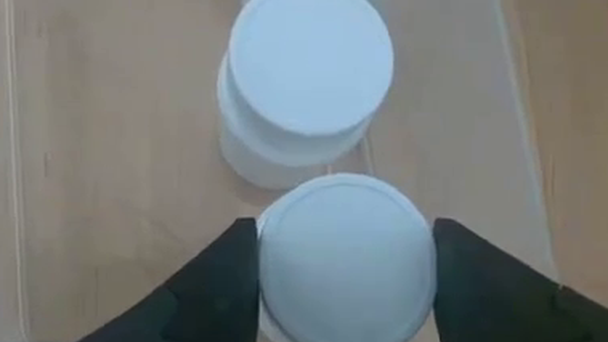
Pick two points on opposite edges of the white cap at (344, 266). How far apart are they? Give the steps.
Physical size ≈ 3.1 cm
Endpoints: (260, 269), (435, 264)
Size in the image = √((435 − 260)² + (269 − 264)²) = 175 px
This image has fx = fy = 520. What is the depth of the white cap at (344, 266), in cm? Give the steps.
Depth = focal length × physical size / size in the image = 520 × 3.1 / 175 = 9.2 cm
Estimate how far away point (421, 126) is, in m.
0.182
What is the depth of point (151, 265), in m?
0.164
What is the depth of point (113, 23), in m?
0.175
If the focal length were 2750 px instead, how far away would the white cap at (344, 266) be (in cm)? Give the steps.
Depth = focal length × physical size / size in the image = 2750 × 3.1 / 175 = 48.7 cm
